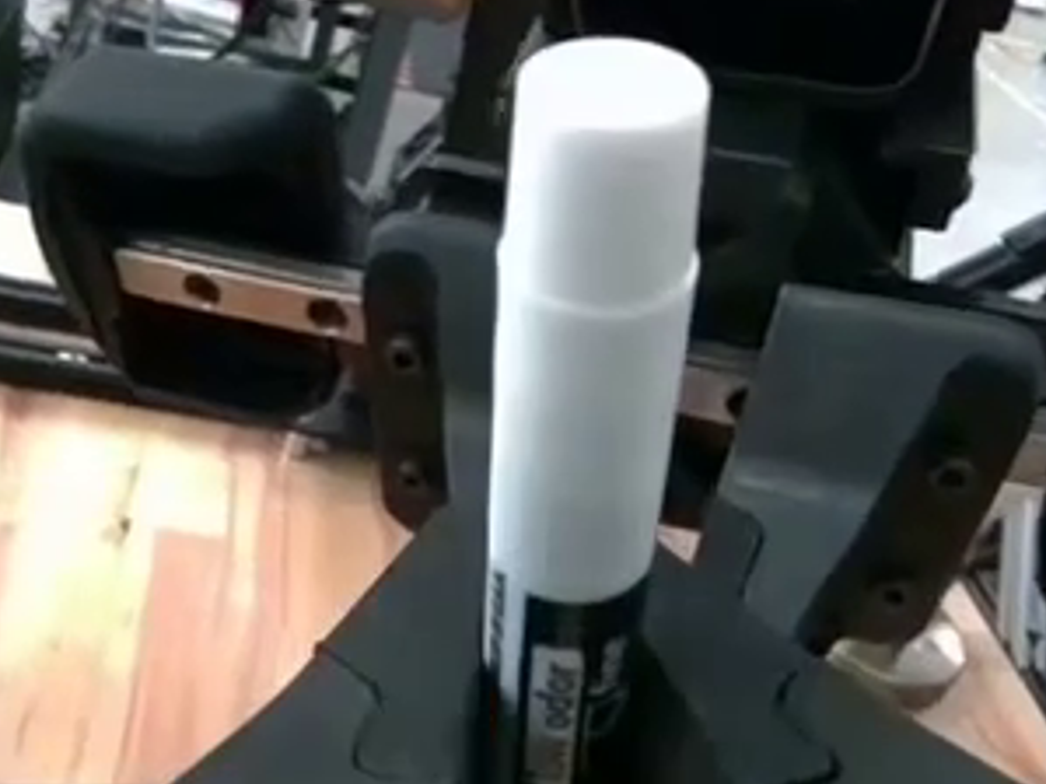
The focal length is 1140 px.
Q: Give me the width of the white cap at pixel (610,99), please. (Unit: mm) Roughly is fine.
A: approximately 10 millimeters
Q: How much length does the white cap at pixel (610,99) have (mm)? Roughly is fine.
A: approximately 15 millimeters
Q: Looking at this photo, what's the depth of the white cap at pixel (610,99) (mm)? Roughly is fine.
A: approximately 58 millimeters
